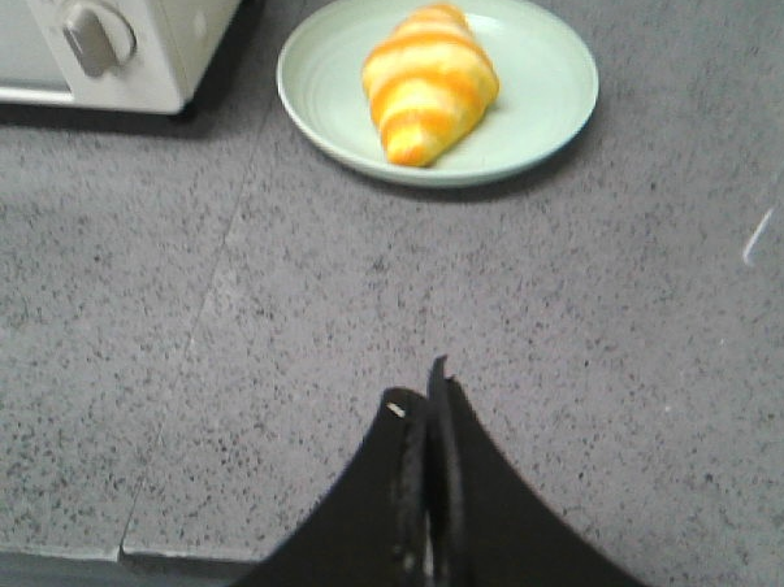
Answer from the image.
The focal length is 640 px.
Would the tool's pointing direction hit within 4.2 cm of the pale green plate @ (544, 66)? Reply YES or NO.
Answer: NO
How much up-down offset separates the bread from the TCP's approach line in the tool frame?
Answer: Up by 4 cm
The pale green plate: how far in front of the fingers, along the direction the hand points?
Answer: 35 cm
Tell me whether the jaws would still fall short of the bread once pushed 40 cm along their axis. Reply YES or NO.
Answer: NO
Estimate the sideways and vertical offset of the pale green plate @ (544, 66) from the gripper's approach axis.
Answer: Right by 8 cm, up by 4 cm
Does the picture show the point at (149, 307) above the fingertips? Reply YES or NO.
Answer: YES
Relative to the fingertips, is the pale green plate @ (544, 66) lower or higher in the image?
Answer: Higher
